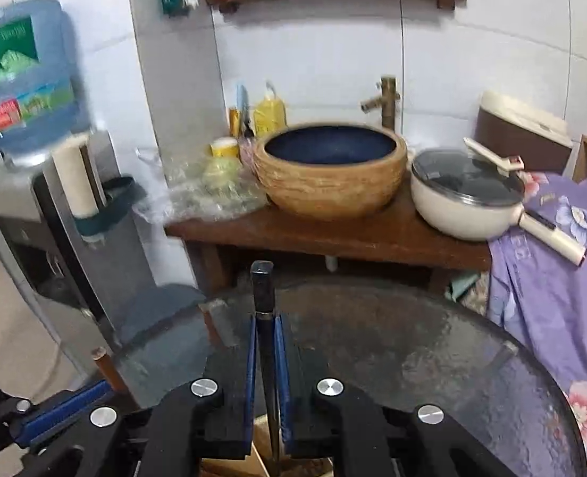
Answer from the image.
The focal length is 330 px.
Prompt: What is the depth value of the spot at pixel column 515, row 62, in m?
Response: Maybe 0.739 metres.

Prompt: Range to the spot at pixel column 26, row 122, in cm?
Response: Its depth is about 53.2 centimetres.

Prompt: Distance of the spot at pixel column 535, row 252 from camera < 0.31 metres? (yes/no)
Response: No

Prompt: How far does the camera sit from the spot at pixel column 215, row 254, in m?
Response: The depth is 0.849 metres.

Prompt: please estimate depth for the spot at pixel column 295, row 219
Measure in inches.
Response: It's roughly 30.8 inches from the lens.

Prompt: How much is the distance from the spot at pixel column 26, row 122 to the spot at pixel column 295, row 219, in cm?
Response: approx 70.0 centimetres

